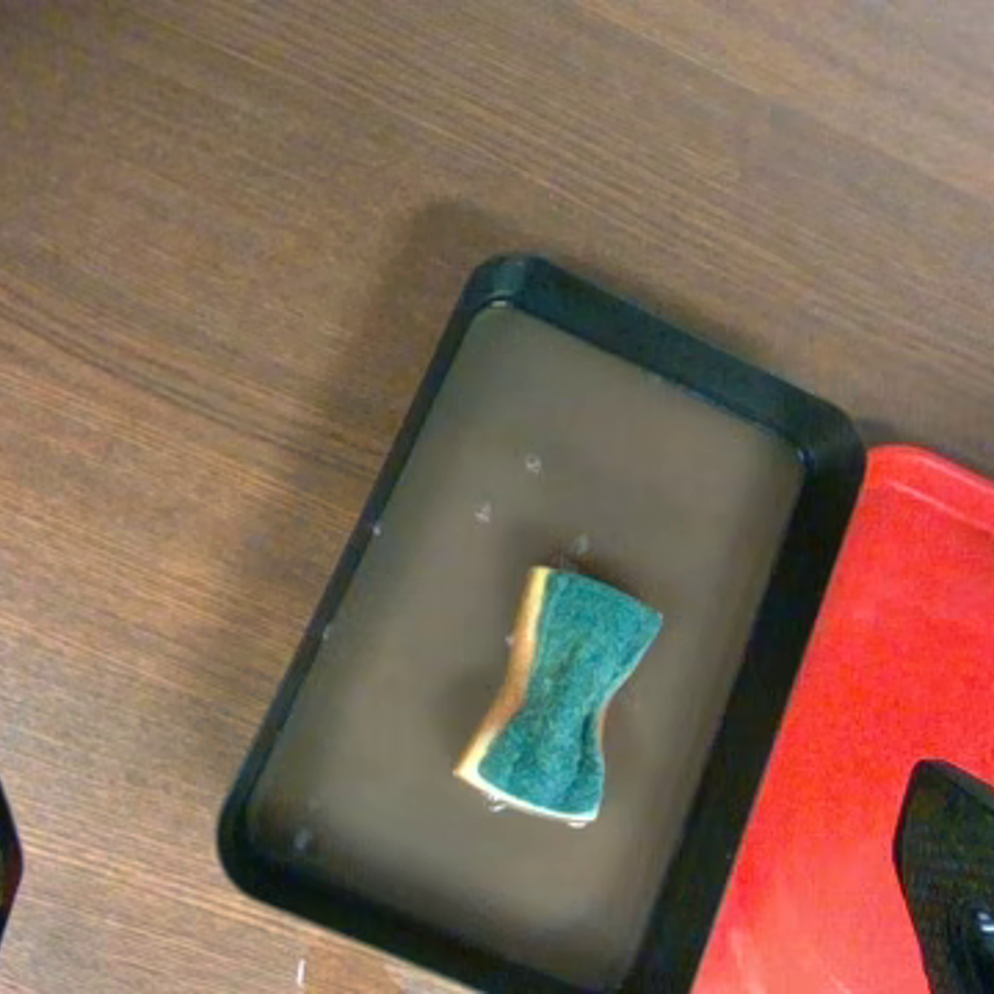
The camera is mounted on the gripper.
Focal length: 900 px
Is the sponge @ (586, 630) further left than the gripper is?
no
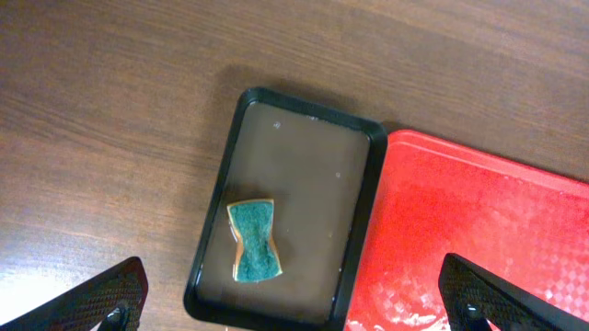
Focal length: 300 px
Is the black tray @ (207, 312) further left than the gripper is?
yes
